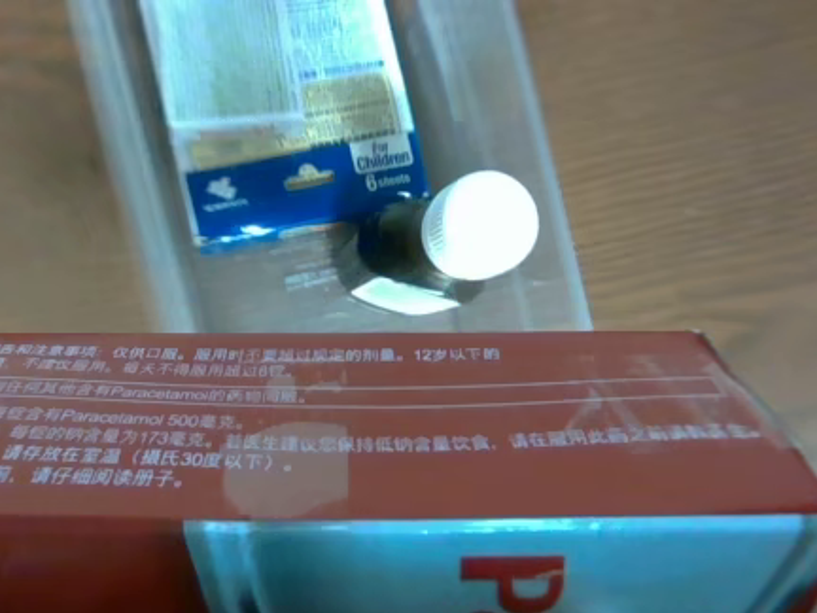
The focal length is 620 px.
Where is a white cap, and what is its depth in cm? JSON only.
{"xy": [483, 216], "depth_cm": 17.7}
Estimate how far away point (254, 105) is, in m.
0.219
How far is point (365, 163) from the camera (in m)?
0.250
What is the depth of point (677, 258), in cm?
30.8
